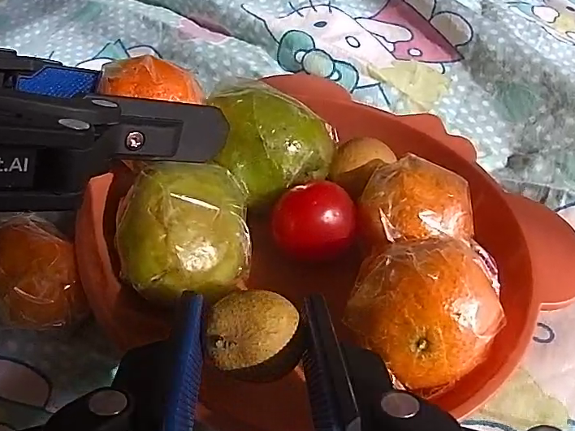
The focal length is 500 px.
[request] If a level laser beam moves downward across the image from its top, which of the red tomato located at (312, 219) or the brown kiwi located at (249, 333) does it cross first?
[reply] the red tomato
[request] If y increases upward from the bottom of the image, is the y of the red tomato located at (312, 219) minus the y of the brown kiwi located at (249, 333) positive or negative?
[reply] positive
